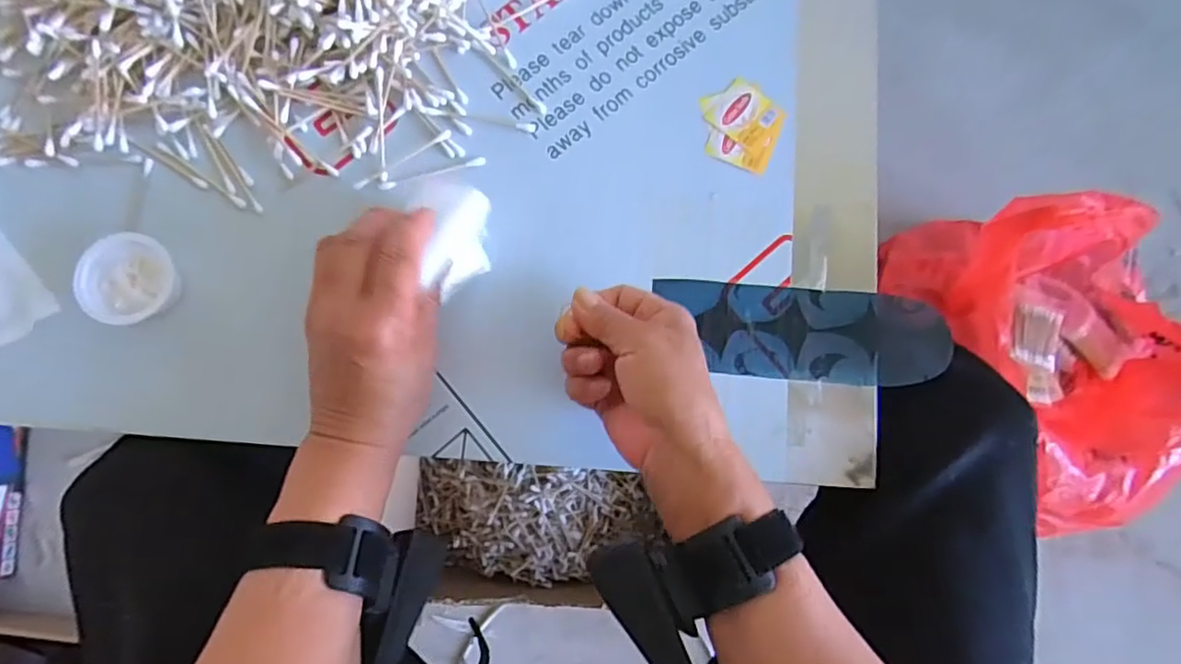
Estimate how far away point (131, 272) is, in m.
0.367
